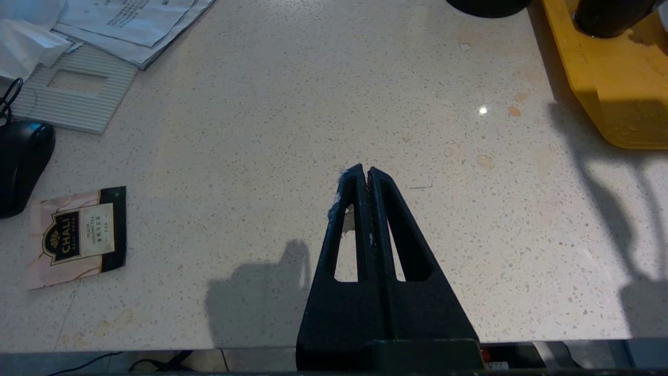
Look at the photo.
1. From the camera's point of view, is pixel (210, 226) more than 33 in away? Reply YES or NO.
NO
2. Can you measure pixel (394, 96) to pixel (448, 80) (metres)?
0.072 m
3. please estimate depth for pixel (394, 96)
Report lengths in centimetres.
40.3 cm
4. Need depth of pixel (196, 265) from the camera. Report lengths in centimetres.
33.0 cm
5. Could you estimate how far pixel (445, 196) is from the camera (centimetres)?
35.1 cm
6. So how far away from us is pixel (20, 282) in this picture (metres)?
0.330 m
